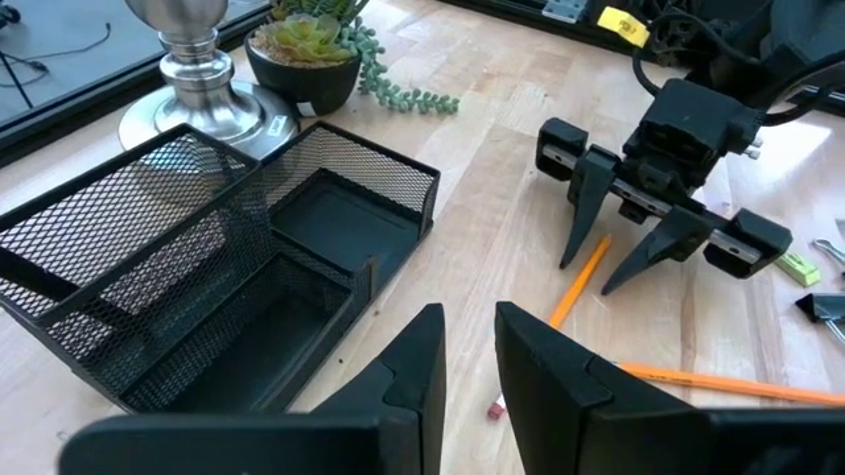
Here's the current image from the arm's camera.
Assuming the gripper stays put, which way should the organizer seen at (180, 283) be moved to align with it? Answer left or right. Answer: right
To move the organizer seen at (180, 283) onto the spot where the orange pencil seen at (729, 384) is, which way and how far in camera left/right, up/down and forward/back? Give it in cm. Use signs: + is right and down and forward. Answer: [+30.1, +6.9, +6.1]
